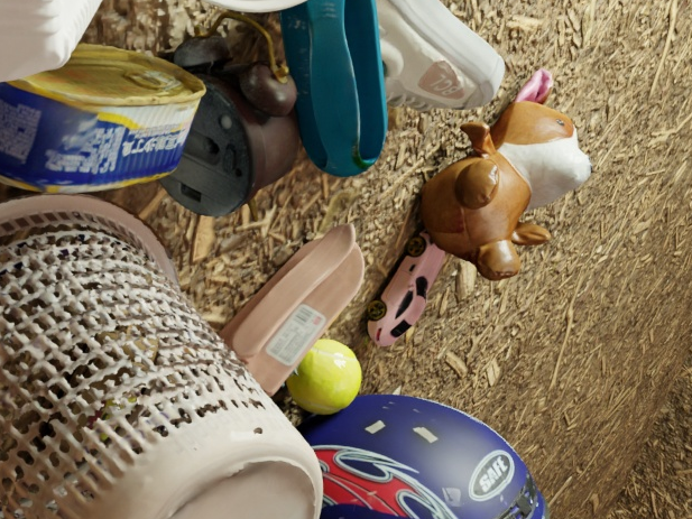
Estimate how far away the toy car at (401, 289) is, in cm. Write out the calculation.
Edges: (435, 244), (375, 344)
Physical size across the line of sight ≈ 11.1 cm
Size in the image = √((435 − 375)² + (344 − 244)²) = 117 px
Focal length ≈ 1030 px
Distance = focal length × physical size ÷ size in the image = 1030 × 11.1 ÷ 117 = 97.7 cm
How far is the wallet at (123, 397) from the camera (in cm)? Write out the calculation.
Edges: (20, 416), (205, 415)
Physical size across the line of sight ≈ 12.6 cm
Size in the image = √((205 − 20)² + (416 − 415)²) = 185 px
Distance = focal length × physical size ÷ size in the image = 1030 × 12.6 ÷ 185 = 70.2 cm
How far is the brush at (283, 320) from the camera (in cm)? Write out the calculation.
Edges: (356, 232), (237, 357)
Physical size across the line of sight ≈ 13.3 cm
Size in the image = √((356 − 237)² + (357 − 232)²) = 173 px
Distance = focal length × physical size ÷ size in the image = 1030 × 13.3 ÷ 173 = 79.2 cm
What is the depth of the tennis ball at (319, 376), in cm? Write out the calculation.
Edges: (351, 349), (305, 411)
Physical size across the line of sight ≈ 6.7 cm
Size in the image = √((351 − 305)² + (411 − 349)²) = 77 px
Distance = focal length × physical size ÷ size in the image = 1030 × 6.7 ÷ 77 = 89.6 cm
